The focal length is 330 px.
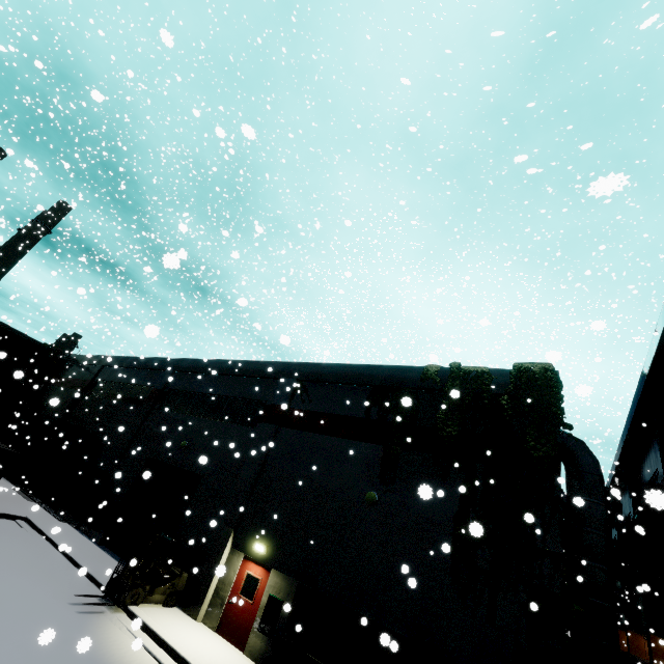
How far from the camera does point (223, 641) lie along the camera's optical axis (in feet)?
36.9

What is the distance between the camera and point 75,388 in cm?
2944

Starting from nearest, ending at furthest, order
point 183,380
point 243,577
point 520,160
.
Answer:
point 520,160 → point 243,577 → point 183,380

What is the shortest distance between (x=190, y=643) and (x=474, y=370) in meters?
12.9

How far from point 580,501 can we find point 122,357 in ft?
103

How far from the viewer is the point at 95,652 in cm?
861

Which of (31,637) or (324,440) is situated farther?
(324,440)

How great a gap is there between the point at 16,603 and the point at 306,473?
362 inches

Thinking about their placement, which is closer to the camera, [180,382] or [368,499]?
[368,499]

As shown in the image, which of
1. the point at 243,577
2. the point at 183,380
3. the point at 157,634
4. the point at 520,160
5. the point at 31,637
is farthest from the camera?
the point at 183,380

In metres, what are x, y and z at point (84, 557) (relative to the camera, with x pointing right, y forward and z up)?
(-10.64, 14.28, -9.71)

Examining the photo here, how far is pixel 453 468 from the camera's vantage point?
11.1 metres

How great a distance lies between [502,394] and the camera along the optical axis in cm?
1166

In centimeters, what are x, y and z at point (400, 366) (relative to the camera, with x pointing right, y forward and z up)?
(296, 1426, -149)

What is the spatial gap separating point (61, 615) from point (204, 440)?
8418 mm

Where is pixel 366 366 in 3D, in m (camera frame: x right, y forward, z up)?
(1.59, 15.14, -1.59)

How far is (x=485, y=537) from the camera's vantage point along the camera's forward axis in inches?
379

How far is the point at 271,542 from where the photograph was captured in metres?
12.6

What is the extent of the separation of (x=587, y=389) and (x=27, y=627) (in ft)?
44.8

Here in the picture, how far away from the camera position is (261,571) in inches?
480

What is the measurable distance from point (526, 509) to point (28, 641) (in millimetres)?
13132

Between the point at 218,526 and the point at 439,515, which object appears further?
the point at 218,526

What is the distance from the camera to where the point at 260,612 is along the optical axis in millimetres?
11344
